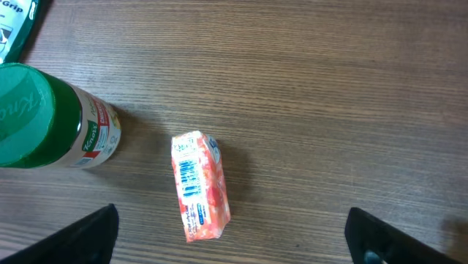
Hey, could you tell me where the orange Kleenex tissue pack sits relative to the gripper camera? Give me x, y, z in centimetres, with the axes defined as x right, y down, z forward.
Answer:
(-2.3, 2.3, 16.3)
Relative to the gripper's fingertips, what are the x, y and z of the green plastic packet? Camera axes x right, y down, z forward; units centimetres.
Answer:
(-21.7, -14.4, 13.9)
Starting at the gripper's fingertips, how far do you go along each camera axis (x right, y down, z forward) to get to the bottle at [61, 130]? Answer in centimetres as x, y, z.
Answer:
(-10.9, -3.5, 5.5)
